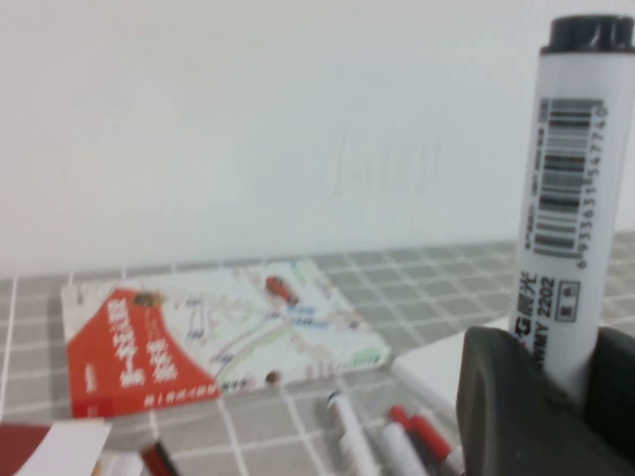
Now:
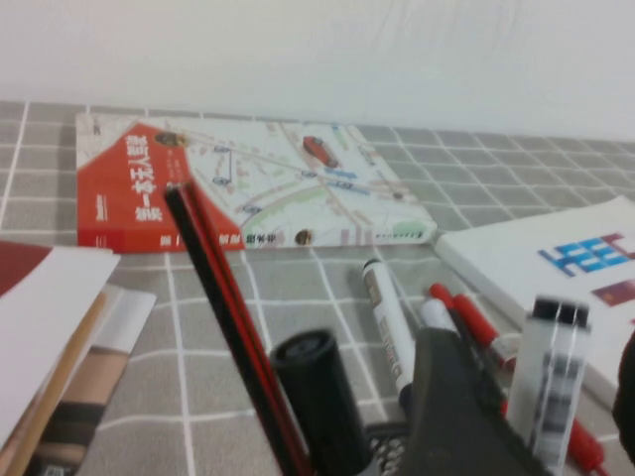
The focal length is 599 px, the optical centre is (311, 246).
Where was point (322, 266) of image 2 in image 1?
[292, 402]
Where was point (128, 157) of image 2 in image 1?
[110, 323]
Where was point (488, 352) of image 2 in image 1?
[444, 468]
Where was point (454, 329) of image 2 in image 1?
[412, 451]
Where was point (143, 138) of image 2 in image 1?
[123, 301]
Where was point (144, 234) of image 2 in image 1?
[130, 397]
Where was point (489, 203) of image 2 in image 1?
[437, 317]
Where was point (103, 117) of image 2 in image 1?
[85, 285]
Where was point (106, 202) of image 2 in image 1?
[94, 372]
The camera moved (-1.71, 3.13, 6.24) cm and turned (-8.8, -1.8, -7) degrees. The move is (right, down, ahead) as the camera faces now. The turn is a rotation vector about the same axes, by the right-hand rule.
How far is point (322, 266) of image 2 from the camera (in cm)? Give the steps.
Match in image 1: (292, 402)
Lens distortion: small
Without the rotation = (292, 402) rotated by (8.8, 1.8, 7) degrees = (298, 305)
Disparity in y = 305 - 266 = 39 px
Pixels from centre = 305 - 246 = 59 px
Depth = (focal length * move down - pixels from centre * move ahead) / disparity = (599 * 3.13 - 59 * 6.24) / 39 = (1874.87 - 368.16) / 39 = 1506.71 / 39 = 38.6 cm
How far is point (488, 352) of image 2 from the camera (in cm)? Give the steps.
Match in image 1: (444, 468)
Lens distortion: small
Without the rotation = (444, 468) rotated by (8.8, 1.8, 7) degrees = (436, 384)
Disparity in x = 436 - 488 = -52 px
Pixels from centre = 436 - 311 = 125 px
Depth = (focal length * move right - pixels from centre * move ahead) / disparity = (599 * (-1.71) - 125 * 6.24) / (-52) = (-1024.29 - 780) / (-52) = -1804.29 / (-52) = 34.7 cm
